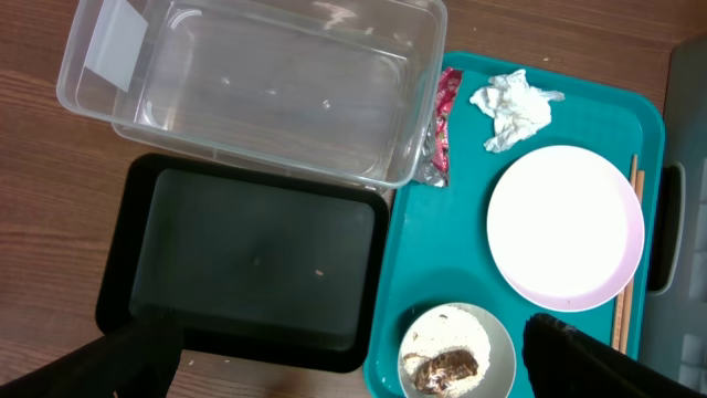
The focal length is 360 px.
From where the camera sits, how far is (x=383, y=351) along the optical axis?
0.40 m

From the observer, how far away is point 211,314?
1.275ft

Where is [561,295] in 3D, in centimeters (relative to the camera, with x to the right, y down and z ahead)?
(23.9, 11.0, 41.1)

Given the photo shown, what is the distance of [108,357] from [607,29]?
1.929ft

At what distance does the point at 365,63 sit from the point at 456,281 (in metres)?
0.28

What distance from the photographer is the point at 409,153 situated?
0.32 meters

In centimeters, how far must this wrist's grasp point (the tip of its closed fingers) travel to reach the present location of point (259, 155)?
25.6

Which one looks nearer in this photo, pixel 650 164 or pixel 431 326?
pixel 431 326

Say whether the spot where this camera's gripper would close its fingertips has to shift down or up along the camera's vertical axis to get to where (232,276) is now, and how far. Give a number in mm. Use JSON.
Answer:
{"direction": "down", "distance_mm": 51}

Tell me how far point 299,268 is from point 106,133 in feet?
0.87

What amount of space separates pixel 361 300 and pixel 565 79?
1.163ft

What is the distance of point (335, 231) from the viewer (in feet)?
1.33

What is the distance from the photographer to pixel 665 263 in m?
0.40

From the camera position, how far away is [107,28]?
0.33m

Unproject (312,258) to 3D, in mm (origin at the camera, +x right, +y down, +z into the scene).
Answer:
(-47, 65, 400)

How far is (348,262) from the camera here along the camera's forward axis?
1.321 feet

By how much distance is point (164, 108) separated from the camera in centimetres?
40.3

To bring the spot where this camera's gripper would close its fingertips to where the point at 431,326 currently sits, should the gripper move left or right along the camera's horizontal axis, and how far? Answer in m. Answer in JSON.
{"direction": "right", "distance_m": 0.085}

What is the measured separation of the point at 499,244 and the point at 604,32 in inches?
12.14

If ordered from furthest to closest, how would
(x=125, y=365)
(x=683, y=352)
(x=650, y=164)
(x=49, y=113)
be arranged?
(x=650, y=164)
(x=49, y=113)
(x=683, y=352)
(x=125, y=365)

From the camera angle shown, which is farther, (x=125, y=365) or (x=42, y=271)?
(x=42, y=271)

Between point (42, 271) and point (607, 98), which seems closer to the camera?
point (42, 271)

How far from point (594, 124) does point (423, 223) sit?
248 mm

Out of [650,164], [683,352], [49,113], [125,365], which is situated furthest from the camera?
[650,164]

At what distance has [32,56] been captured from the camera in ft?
1.31

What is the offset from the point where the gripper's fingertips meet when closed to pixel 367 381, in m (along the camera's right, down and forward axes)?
(0.015, 0.161, 0.289)

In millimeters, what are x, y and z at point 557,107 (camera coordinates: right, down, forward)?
(248, -113, 436)
